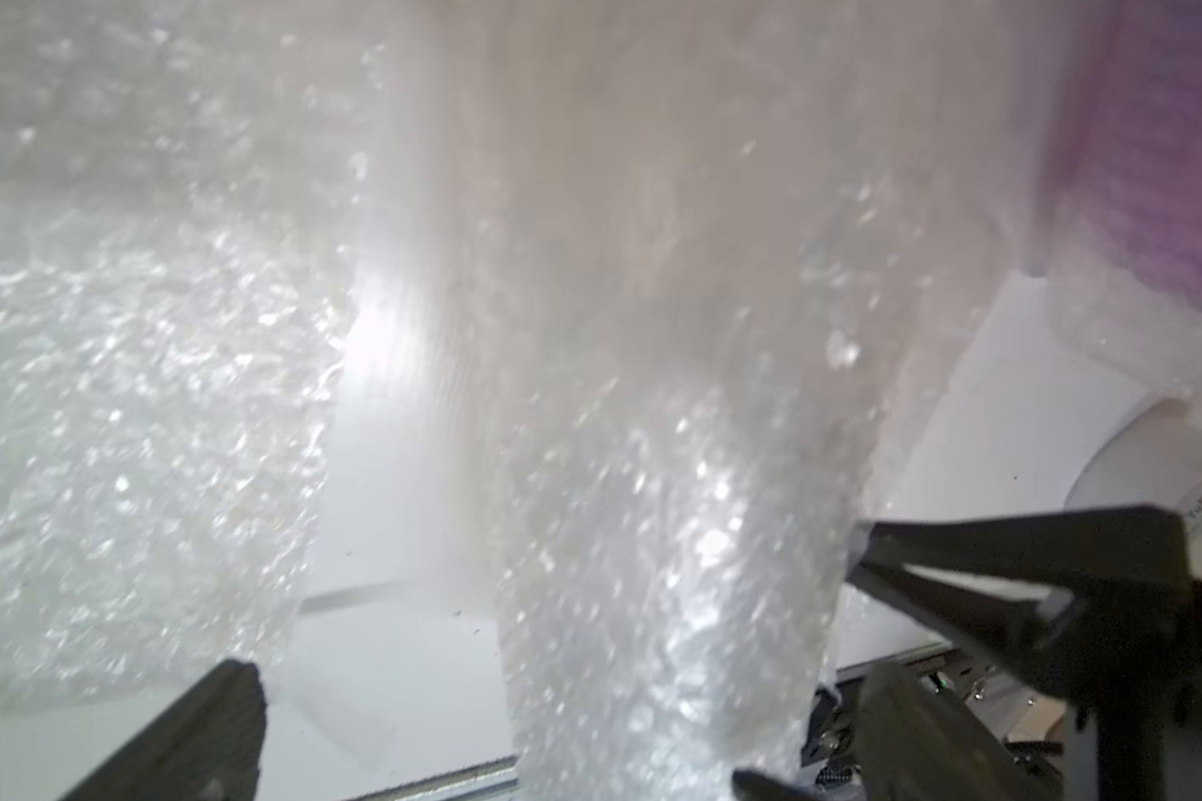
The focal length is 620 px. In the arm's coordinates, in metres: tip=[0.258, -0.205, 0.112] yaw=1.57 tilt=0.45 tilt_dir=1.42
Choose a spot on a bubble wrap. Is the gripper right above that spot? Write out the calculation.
Bubble wrap: at (36, 29)
Going straight down, the gripper lands at: (412, 365)
Gap right in the image ≈ -0.057 m
Gap up in the image ≈ 0.081 m
Image right, in the arm's axes = (cos(yaw), sin(yaw)) = (cos(1.57), sin(1.57)) = (0.001, 1.000)
Image up, in the arm's axes = (-sin(yaw), cos(yaw)) = (-1.000, 0.001)
Move = gap right × image right + gap up × image up = -0.057 × (0.001, 1.000) + 0.081 × (-1.000, 0.001) = (-0.081, -0.057) m
Target = tip + move = (0.258, -0.205) + (-0.081, -0.057) = (0.177, -0.262) m
Length of the move = √((-0.081)² + (-0.057)²) = 0.099 m
Lined up (within 0.02 m)? 0.099 ≥ 0.02, so no
